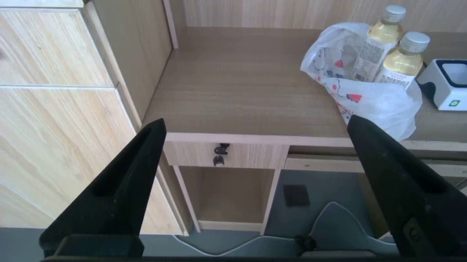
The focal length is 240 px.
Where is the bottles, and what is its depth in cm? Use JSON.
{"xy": [404, 62], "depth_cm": 41.3}
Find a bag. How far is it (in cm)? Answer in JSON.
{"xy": [365, 94], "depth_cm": 42.8}
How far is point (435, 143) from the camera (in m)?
0.48
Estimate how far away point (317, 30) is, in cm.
74.3
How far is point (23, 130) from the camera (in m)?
0.47
